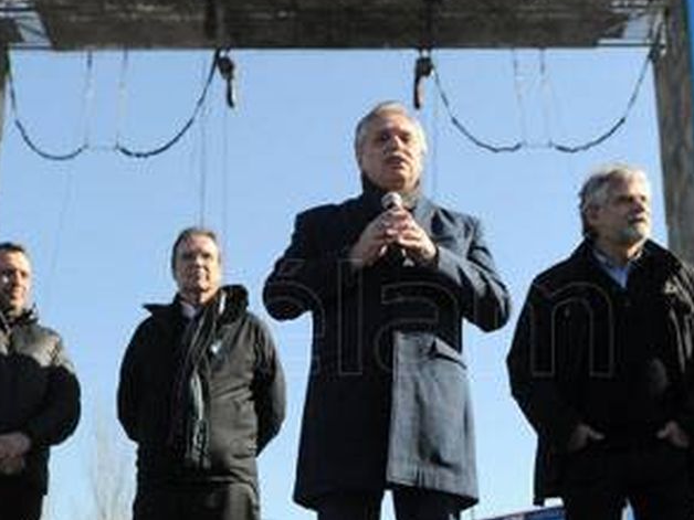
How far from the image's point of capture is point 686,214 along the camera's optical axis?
13.3 meters

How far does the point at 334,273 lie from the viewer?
3.10 m

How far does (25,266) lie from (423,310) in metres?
2.19

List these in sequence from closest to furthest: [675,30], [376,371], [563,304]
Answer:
[376,371], [563,304], [675,30]

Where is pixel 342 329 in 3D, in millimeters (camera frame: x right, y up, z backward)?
(-12, -178, -3107)

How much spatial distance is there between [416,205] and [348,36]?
11.0 meters

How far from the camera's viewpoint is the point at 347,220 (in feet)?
10.5

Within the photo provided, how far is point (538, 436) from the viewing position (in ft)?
12.2

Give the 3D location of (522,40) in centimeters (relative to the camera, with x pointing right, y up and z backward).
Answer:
(199, 248, -1389)

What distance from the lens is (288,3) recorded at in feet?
43.7

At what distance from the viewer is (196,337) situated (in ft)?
14.3

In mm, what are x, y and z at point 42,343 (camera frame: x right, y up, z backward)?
(-1151, -320, -4665)

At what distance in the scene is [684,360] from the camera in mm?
3701

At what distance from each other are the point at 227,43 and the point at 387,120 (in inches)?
438

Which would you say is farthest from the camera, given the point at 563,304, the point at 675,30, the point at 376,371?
the point at 675,30

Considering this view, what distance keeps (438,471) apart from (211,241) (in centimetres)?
196

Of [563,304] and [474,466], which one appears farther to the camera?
[563,304]

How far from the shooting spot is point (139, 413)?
4438 millimetres

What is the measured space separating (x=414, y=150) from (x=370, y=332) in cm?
51

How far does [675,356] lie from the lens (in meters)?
3.68

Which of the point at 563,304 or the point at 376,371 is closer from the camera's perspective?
the point at 376,371

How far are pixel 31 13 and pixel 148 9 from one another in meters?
1.32
